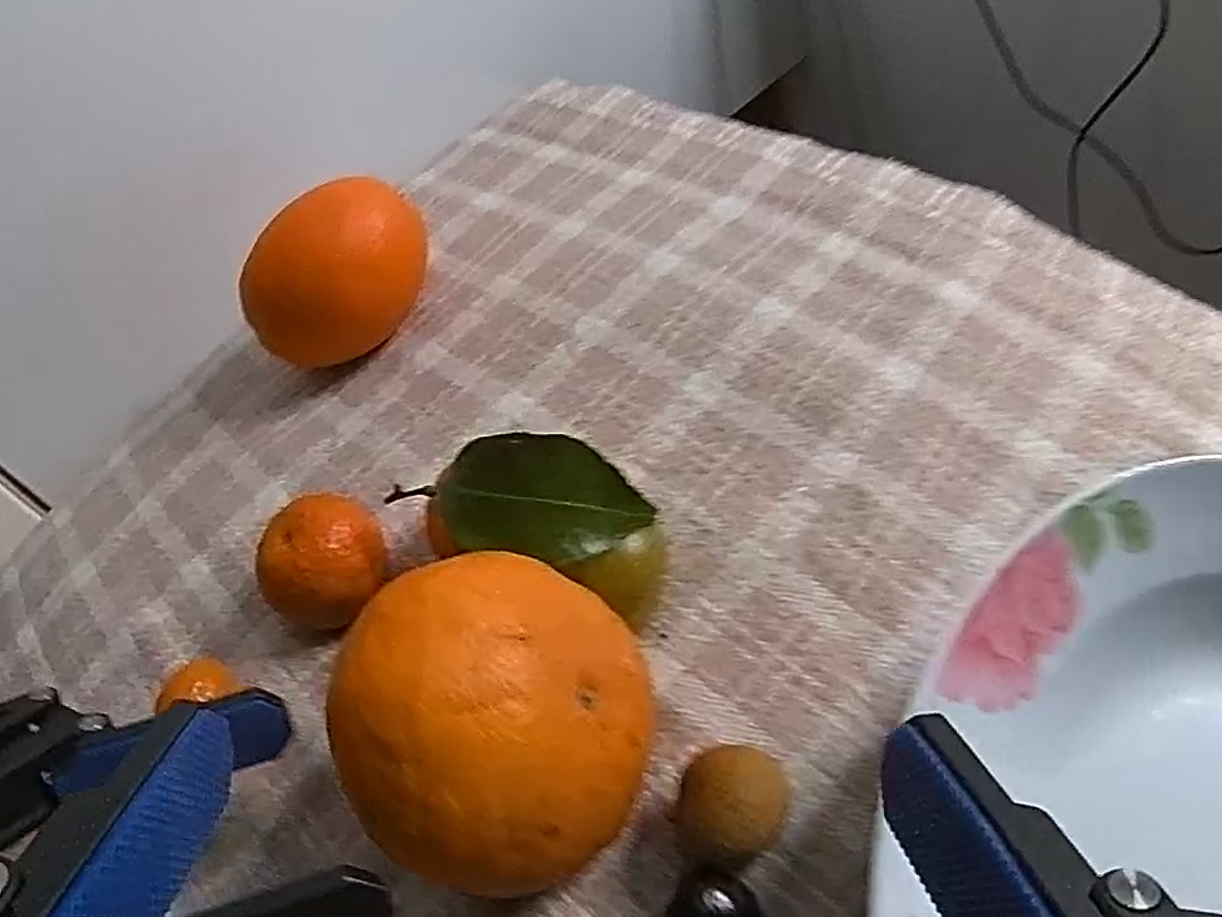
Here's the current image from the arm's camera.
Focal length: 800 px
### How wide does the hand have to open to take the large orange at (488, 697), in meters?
0.064 m

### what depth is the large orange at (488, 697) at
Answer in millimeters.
138 mm

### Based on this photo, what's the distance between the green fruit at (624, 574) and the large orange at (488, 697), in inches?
2.5 in

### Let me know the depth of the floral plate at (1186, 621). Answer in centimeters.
14.1 cm

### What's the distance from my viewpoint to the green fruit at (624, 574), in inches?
7.5 in

